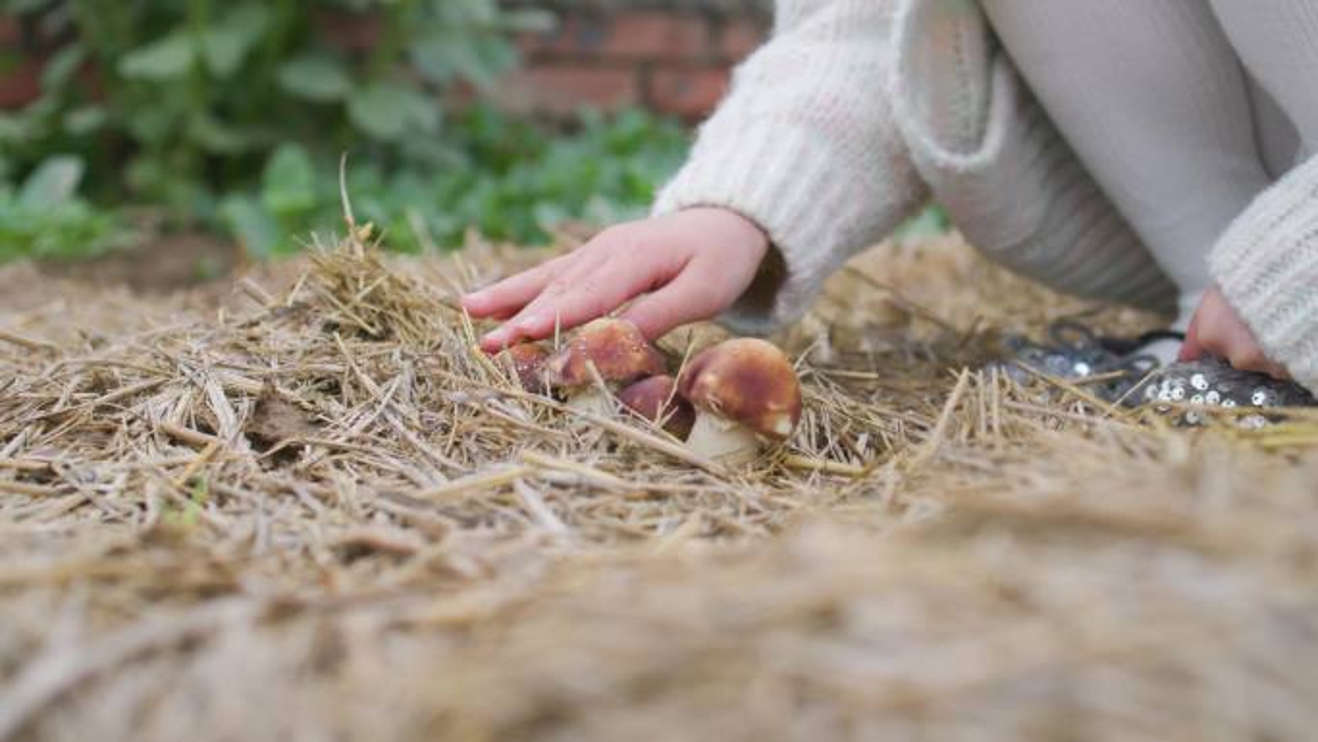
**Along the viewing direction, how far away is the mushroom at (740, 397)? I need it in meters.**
Approximately 0.783 m.

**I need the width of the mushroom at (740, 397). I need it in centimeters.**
Approximately 4.8 cm.

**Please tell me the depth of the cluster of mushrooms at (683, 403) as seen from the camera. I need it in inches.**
Close to 32.3 in.

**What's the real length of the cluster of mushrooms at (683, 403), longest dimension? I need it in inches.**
Roughly 4.7 in.

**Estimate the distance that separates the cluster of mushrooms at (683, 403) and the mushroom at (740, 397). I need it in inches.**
Straight line: 1.7 in.

